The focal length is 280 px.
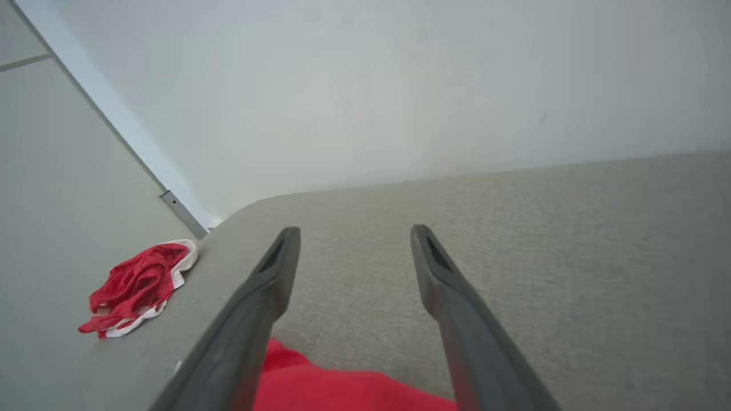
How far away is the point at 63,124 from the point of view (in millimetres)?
801

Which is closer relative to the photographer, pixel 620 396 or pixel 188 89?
pixel 620 396

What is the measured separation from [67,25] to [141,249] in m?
0.741

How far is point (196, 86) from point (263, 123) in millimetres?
219

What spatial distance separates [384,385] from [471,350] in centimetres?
12.5

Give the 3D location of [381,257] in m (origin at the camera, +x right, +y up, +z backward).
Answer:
(0.016, -0.050, -0.265)

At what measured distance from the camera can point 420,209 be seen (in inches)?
12.35

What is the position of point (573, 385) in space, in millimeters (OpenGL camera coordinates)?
(104, -90, -135)

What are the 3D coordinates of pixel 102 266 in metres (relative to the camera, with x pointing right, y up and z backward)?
(-0.830, -0.195, -0.862)

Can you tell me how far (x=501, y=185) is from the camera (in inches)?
11.79

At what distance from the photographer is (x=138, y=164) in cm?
96.4

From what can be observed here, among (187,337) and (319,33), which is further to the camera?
(319,33)

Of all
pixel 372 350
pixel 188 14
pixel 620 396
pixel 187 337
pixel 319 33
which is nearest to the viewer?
pixel 620 396

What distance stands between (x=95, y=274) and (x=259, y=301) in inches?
44.66

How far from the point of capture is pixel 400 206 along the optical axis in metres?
0.334

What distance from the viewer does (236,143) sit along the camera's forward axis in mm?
774

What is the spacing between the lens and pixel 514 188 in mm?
286

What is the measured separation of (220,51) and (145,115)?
50.9cm

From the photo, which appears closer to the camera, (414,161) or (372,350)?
(372,350)

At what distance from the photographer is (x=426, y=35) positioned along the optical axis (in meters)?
0.411

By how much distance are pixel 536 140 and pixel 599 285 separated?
32.2cm

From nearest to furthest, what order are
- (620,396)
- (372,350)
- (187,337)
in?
(620,396), (372,350), (187,337)

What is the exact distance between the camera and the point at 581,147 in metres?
0.404
